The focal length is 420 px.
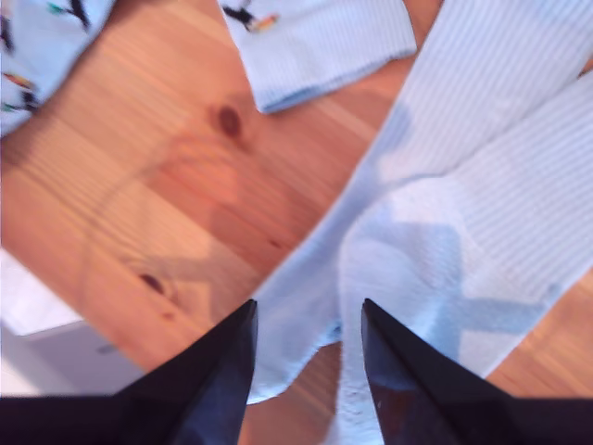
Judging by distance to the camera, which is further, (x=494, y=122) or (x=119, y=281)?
(x=119, y=281)

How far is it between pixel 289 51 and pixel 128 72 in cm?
9.3

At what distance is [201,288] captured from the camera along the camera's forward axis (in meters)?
0.225

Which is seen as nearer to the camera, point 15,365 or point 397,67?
point 397,67

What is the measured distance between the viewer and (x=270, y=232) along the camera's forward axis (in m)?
0.215

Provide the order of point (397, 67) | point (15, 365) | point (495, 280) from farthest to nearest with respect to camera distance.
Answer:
point (15, 365)
point (397, 67)
point (495, 280)

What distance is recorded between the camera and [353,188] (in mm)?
194

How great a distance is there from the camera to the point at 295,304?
18.4 cm

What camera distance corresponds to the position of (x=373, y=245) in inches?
6.94

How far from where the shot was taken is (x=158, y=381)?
8.3cm

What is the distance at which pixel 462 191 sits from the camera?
7.09 inches

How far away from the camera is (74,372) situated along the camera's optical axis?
0.245 metres

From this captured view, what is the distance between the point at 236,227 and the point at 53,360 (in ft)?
0.459

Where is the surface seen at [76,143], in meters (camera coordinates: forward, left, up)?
(0.238, 0.128, 0.046)

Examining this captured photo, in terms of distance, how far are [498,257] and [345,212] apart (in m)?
0.067

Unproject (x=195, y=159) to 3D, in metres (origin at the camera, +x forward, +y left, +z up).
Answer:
(0.222, 0.057, 0.034)

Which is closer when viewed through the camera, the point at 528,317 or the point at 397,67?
the point at 528,317

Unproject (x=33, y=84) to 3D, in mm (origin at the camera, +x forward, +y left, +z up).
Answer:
(230, 147, 77)

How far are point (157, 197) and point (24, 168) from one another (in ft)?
0.290

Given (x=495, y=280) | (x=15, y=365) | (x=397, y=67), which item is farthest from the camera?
(x=15, y=365)

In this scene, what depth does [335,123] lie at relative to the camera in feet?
0.672

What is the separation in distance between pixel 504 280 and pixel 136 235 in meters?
0.185

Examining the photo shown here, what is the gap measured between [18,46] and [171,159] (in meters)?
0.100
